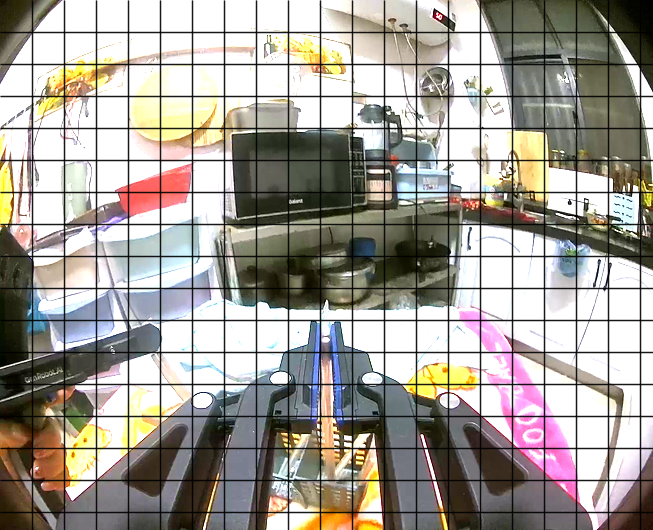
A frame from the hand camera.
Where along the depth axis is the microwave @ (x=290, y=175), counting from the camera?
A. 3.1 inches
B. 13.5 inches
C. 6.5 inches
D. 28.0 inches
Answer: D
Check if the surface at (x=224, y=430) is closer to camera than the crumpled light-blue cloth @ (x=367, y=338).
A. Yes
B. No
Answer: A
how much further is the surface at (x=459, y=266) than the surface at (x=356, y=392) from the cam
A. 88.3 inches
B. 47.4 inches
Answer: B
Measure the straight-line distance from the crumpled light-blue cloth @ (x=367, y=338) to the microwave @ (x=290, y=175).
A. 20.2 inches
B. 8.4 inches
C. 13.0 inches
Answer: A
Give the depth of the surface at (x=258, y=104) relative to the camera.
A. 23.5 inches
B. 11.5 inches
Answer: A
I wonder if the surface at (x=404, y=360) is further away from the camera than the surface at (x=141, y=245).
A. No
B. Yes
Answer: A
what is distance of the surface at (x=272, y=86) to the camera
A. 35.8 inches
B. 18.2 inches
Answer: A
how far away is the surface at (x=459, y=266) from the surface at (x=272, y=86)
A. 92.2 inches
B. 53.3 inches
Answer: B
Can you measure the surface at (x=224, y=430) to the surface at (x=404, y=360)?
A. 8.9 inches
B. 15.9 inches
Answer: B
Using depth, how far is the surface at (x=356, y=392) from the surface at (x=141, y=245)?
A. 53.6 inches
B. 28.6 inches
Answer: B
